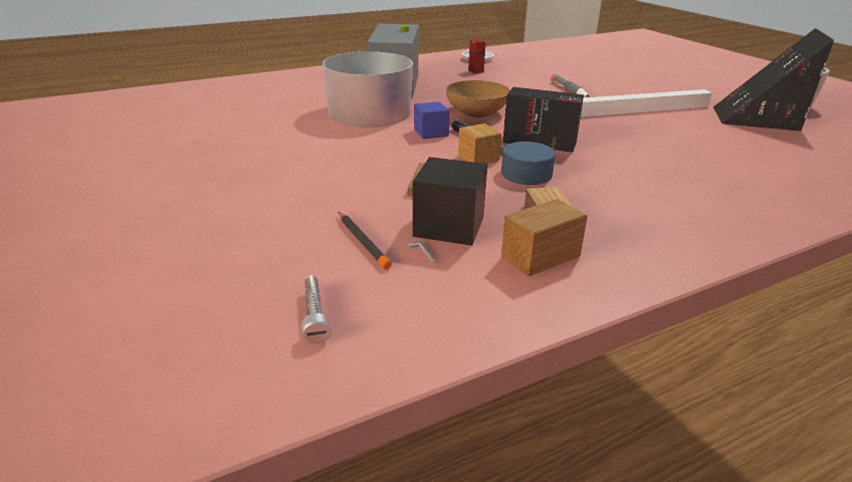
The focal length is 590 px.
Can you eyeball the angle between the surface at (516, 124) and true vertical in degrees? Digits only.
0
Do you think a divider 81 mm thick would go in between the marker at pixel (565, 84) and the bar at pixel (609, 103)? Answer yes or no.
no
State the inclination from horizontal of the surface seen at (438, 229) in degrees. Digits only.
90
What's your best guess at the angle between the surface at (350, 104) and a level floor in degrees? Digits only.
87
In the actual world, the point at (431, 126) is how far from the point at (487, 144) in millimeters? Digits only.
96
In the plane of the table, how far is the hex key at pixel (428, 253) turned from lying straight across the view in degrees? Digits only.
68
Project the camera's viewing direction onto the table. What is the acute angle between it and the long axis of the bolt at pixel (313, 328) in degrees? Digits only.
13
